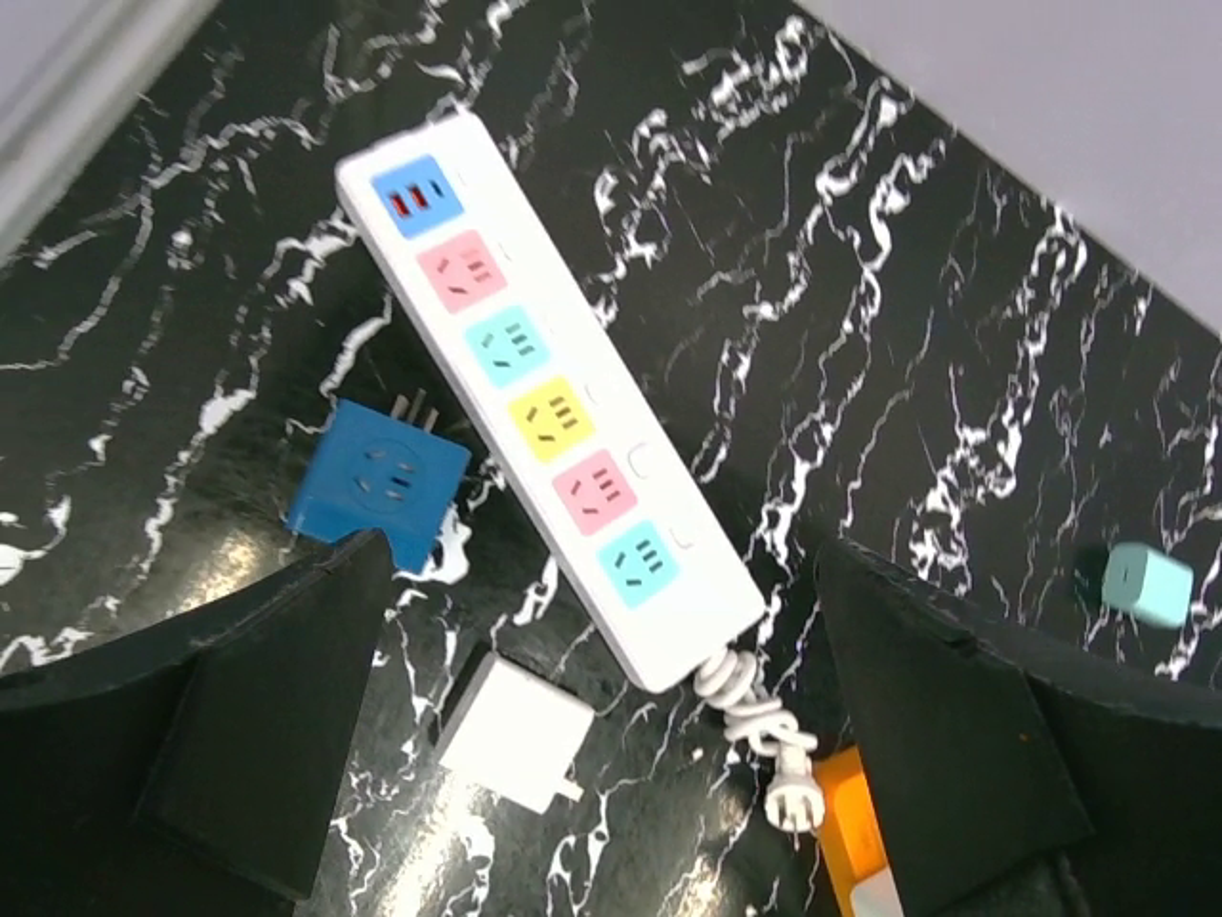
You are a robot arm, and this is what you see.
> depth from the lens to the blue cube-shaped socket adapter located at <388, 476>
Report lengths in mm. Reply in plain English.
From the lens, the blue cube-shaped socket adapter located at <388, 476> is about 312 mm away.
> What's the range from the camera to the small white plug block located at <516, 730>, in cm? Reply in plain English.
In this image, the depth of the small white plug block located at <516, 730> is roughly 34.4 cm.
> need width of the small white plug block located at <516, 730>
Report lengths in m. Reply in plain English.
Side to side, the width of the small white plug block located at <516, 730> is about 0.059 m.
